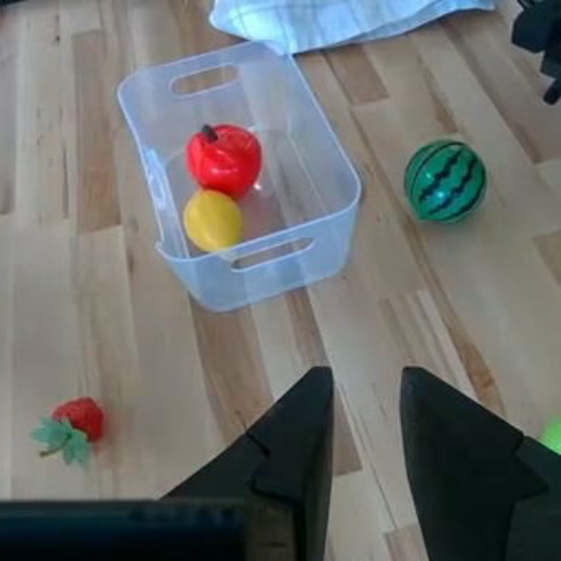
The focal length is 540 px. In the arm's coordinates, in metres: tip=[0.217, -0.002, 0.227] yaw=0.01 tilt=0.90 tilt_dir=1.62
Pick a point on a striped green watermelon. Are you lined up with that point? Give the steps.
Striped green watermelon: at (446, 180)
Where the gripper would land if it went straight down: (371, 549)
Error right in the image: about 0.066 m
Error up in the image: about 0.243 m
Image right, in the arm's axes = (cos(yaw), sin(yaw)) = (cos(0.01), sin(0.01)) = (1.000, 0.010)
Image up, in the arm's axes = (-sin(yaw), cos(yaw)) = (-0.010, 1.000)
Move = error right * image right + error up * image up = 0.066 * (1.000, 0.010) + 0.243 * (-0.010, 1.000) = (0.064, 0.244) m
Target = tip + move = (0.217, -0.002) + (0.064, 0.244) = (0.281, 0.242) m
Length of the move = sqrt(0.064^2 + 0.244^2) = 0.252 m
Lined up (within 0.02 m)? 0.252 >= 0.02, so no
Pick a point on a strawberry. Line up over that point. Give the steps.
Strawberry: at (71, 429)
Where the gripper would land if it went straight down: (371, 549)
Error right in the image: about -0.183 m
Error up in the image: about 0.067 m
Image right, in the arm's axes = (cos(yaw), sin(yaw)) = (cos(0.01), sin(0.01)) = (1.000, 0.010)
Image up, in the arm's axes = (-sin(yaw), cos(yaw)) = (-0.010, 1.000)
Move = error right * image right + error up * image up = -0.183 * (1.000, 0.010) + 0.067 * (-0.010, 1.000) = (-0.184, 0.065) m
Target = tip + move = (0.217, -0.002) + (-0.184, 0.065) = (0.033, 0.063) m
Length of the move = sqrt((-0.184)^2 + 0.065^2) = 0.195 m
Lined up before the move (within 0.02 m)? 0.195 >= 0.02, so no
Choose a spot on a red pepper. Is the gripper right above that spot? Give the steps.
Red pepper: at (221, 147)
Where the gripper would land if it went straight down: (371, 549)
Error right in the image: about -0.101 m
Error up in the image: about 0.275 m
Image right, in the arm's axes = (cos(yaw), sin(yaw)) = (cos(0.01), sin(0.01)) = (1.000, 0.010)
Image up, in the arm's axes = (-sin(yaw), cos(yaw)) = (-0.010, 1.000)
Move = error right * image right + error up * image up = -0.101 * (1.000, 0.010) + 0.275 * (-0.010, 1.000) = (-0.104, 0.274) m
Target = tip + move = (0.217, -0.002) + (-0.104, 0.274) = (0.113, 0.272) m
Length of the move = sqrt((-0.104)^2 + 0.274^2) = 0.293 m
Lined up (within 0.02 m)? 0.293 >= 0.02, so no
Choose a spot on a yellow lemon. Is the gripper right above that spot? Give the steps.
Yellow lemon: at (212, 213)
Where the gripper would land if it went straight down: (371, 549)
Error right in the image: about -0.106 m
Error up in the image: about 0.220 m
Image right, in the arm's axes = (cos(yaw), sin(yaw)) = (cos(0.01), sin(0.01)) = (1.000, 0.010)
Image up, in the arm's axes = (-sin(yaw), cos(yaw)) = (-0.010, 1.000)
Move = error right * image right + error up * image up = -0.106 * (1.000, 0.010) + 0.220 * (-0.010, 1.000) = (-0.108, 0.219) m
Target = tip + move = (0.217, -0.002) + (-0.108, 0.219) = (0.109, 0.217) m
Length of the move = sqrt((-0.108)^2 + 0.219^2) = 0.244 m
Lined up (within 0.02 m)? 0.244 >= 0.02, so no
